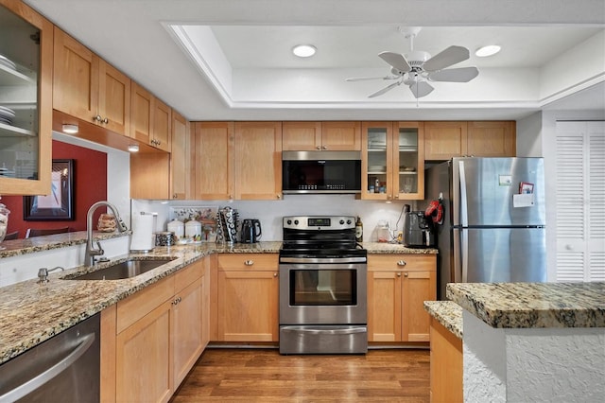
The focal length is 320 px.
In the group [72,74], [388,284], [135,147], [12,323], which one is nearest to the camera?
[12,323]

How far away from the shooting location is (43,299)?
131 centimetres

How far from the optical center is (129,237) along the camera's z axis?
2576 mm

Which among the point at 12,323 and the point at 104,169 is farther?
the point at 104,169

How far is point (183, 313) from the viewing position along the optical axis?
2254mm

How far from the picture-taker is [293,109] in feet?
9.07

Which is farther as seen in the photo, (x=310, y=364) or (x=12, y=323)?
(x=310, y=364)

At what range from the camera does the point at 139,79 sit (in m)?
2.14

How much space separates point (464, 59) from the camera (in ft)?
5.53

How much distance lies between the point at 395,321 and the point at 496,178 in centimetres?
150

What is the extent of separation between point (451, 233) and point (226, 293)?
2.03m

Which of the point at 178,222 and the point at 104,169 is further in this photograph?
the point at 178,222

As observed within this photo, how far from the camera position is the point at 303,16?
1408mm

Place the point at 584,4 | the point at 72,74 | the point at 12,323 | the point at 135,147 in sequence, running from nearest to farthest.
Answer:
1. the point at 12,323
2. the point at 584,4
3. the point at 72,74
4. the point at 135,147

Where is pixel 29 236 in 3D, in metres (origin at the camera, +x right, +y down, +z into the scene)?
(-2.12, 0.27, 2.48)

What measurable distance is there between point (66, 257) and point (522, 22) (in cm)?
270

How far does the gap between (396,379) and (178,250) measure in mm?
2031

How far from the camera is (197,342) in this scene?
254 cm

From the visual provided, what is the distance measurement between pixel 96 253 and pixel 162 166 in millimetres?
1010

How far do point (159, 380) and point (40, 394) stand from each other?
3.13ft

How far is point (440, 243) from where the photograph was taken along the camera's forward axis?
9.48 ft

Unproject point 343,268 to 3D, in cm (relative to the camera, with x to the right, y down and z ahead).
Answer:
(36, 59, 283)

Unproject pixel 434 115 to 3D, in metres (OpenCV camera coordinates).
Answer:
(1.23, -0.80, 2.98)
